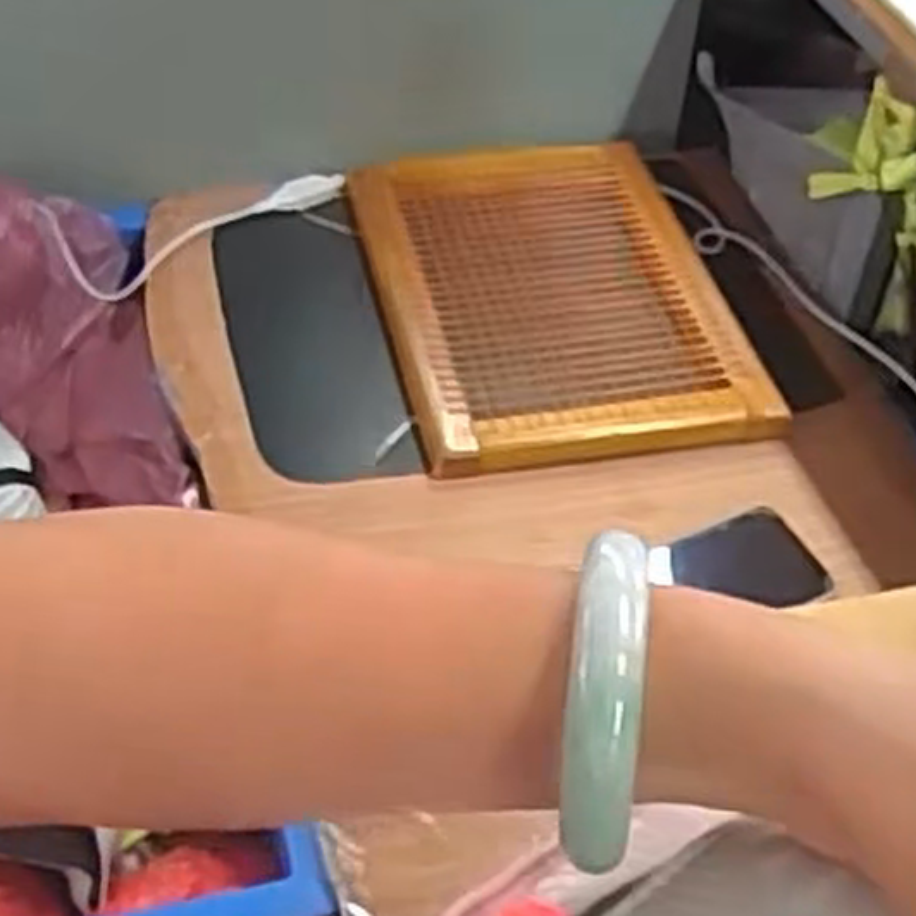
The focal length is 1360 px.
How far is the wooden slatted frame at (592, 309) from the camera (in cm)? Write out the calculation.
Edges: (349, 176), (785, 425)
Actual size ≈ 36.7 cm
Apparent size = √((785 - 349)² + (425 - 176)²) = 502 px
Distance from the camera = focal length · actual size / apparent size = 1360 · 36.7 / 502 = 99.4 cm
